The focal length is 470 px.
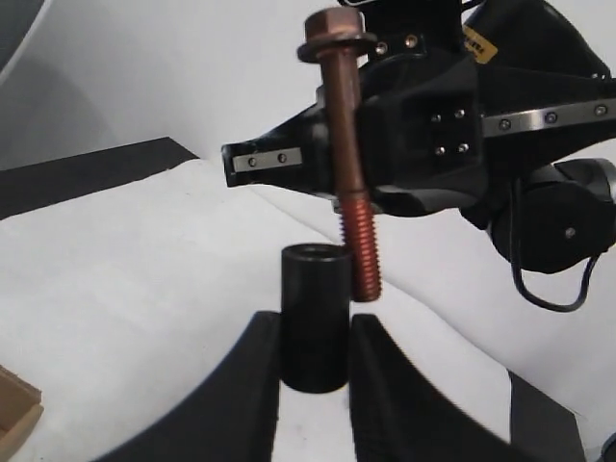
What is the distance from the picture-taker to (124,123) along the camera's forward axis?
0.823 meters

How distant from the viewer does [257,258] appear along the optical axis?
2.095ft

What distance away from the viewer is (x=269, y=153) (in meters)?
0.207

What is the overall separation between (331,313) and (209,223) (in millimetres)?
562

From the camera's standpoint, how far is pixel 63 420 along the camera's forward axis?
34.7 centimetres

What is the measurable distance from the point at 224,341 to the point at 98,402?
5.53 inches

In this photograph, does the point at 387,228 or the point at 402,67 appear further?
the point at 387,228

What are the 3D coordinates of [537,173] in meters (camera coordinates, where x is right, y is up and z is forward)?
(0.126, 0.020, 0.264)

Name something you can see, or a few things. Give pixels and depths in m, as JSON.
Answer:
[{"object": "copper-coloured bolt", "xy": [347, 153], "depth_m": 0.118}, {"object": "black sleeve", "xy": [315, 303], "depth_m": 0.108}]

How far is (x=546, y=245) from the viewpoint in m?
0.269

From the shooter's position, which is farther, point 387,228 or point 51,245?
point 387,228

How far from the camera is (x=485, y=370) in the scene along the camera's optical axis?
683mm

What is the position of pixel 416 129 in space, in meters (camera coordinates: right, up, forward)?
(0.035, 0.027, 0.156)

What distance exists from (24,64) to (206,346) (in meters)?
0.668

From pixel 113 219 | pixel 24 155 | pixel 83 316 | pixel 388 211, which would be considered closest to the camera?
pixel 388 211

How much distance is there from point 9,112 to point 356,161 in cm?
96.1

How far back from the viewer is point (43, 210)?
51.7 cm

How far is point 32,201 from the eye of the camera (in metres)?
0.521
